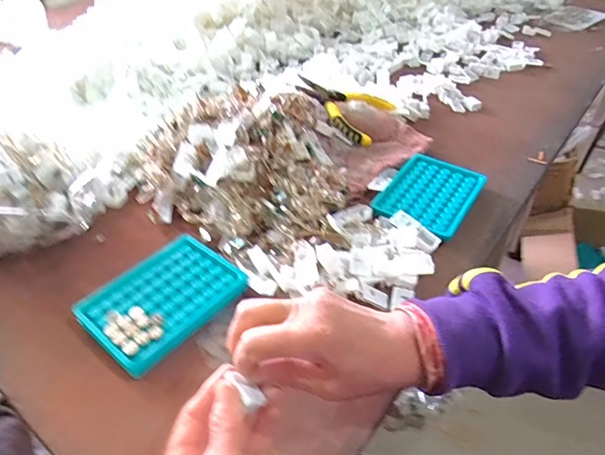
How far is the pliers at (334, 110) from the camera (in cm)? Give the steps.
Opposite edges: (298, 74), (395, 109)
Actual span across the view ≈ 14.9 cm
Span in the image = √((395 - 298)² + (109 - 74)²) = 103 px
Focal length ≈ 450 px
Distance from the camera = focal length × actual span / span in the image = 450 × 14.9 / 103 = 65.1 cm
